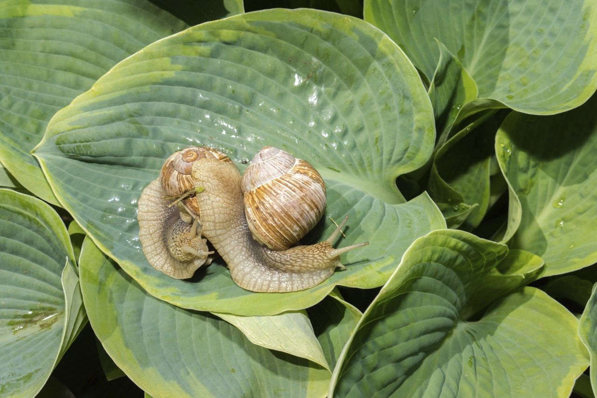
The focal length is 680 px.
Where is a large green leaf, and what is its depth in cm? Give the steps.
Position in the image: (238, 117)
Endpoints: (35, 153), (432, 129)
Span in pixels = √((432 − 35)² + (153 − 129)²) = 398 px
Physical span ≈ 16.0 cm
Depth = focal length × physical span ÷ span in pixels = 680 × 16.0 ÷ 398 = 27.3 cm
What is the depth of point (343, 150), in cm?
28.4
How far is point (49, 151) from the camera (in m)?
0.26
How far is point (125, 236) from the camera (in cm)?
26.6
